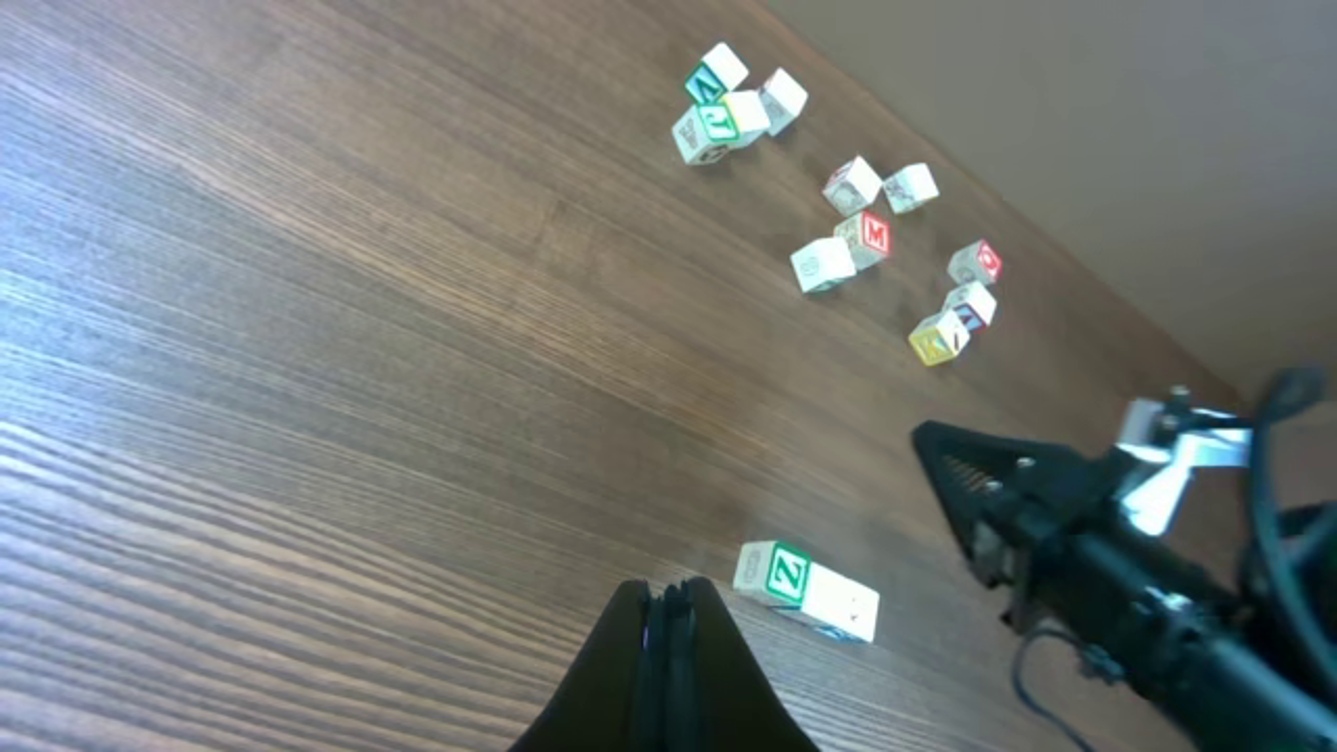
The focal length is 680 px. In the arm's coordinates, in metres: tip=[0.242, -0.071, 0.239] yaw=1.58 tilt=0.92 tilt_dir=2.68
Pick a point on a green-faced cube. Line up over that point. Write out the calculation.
Green-faced cube: at (717, 76)
Spot straight below the gripper: (374, 610)
Offset right in the picture ≈ 0.170 m
Offset up in the picture ≈ 0.353 m
Picture right, in the arm's axes = (cos(yaw), sin(yaw)) = (cos(1.58), sin(1.58)) = (-0.009, 1.000)
Picture up, in the arm's axes = (-sin(yaw), cos(yaw)) = (-1.000, -0.009)
Move = offset right * picture right + offset up * picture up = 0.170 * (-0.009, 1.000) + 0.353 * (-1.000, -0.009) = (-0.355, 0.167) m
New position = tip + move = (0.242, -0.071) + (-0.355, 0.167) = (-0.113, 0.096) m
Distance to move = sqrt((-0.355)^2 + 0.167^2) = 0.392 m
Already lined up (within 0.02 m)? 0.392 >= 0.02, so no
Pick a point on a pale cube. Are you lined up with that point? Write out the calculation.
Pale cube: at (824, 262)
Spot straight below the gripper: (374, 610)
Offset right in the picture ≈ 0.259 m
Offset up in the picture ≈ 0.234 m
Picture right, in the arm's axes = (cos(yaw), sin(yaw)) = (cos(1.58), sin(1.58)) = (-0.009, 1.000)
Picture up, in the arm's axes = (-sin(yaw), cos(yaw)) = (-1.000, -0.009)
Move = offset right * picture right + offset up * picture up = 0.259 * (-0.009, 1.000) + 0.234 * (-1.000, -0.009) = (-0.236, 0.257) m
New position = tip + move = (0.242, -0.071) + (-0.236, 0.257) = (0.006, 0.186) m
Distance to move = sqrt((-0.236)^2 + 0.257^2) = 0.349 m
Lined up (within 0.02 m)? 0.349 >= 0.02, so no
